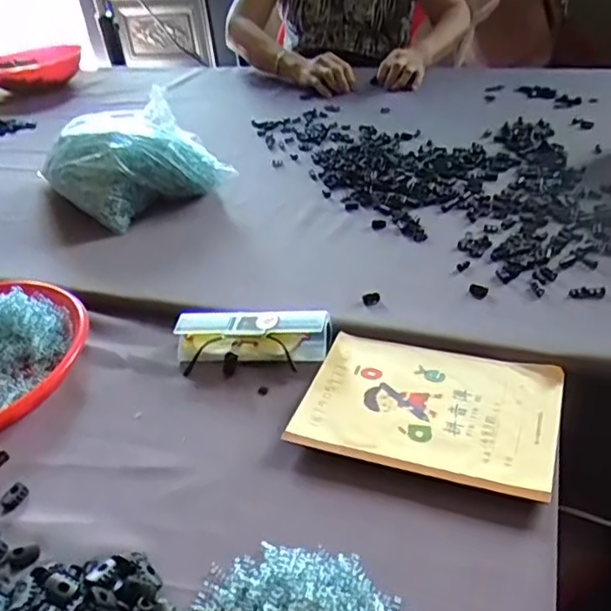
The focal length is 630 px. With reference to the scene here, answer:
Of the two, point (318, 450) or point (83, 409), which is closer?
point (318, 450)

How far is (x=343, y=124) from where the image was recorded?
112.5 centimetres

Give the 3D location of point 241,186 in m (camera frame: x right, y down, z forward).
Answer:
(-0.095, -0.177, 0.932)

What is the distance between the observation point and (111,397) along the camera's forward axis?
60.7 centimetres

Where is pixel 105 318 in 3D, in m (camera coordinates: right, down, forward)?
(-0.224, 0.015, 0.702)

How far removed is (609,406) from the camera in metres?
0.573

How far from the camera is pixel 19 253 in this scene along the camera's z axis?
0.879 meters

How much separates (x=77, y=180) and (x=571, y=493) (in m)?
0.745

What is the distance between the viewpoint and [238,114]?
1172 millimetres

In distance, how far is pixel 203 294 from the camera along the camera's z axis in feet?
2.620

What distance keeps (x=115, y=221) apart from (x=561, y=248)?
57.3 centimetres

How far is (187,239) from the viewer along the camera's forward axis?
0.845 m

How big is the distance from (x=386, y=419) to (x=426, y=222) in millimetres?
336

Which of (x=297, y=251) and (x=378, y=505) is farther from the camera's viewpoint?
(x=297, y=251)

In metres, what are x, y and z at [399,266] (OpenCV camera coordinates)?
(0.108, -0.044, 0.719)

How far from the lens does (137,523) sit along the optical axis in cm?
48.6

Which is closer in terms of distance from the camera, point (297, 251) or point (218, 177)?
point (297, 251)

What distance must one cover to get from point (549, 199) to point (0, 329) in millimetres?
666

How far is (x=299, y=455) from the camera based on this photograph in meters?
0.515

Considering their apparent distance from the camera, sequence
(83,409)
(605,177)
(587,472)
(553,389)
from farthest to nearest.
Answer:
(605,177) > (587,472) > (83,409) > (553,389)

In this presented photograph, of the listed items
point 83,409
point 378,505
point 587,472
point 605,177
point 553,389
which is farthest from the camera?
point 605,177

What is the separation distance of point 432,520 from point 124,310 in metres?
0.417

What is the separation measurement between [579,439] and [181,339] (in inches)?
16.99
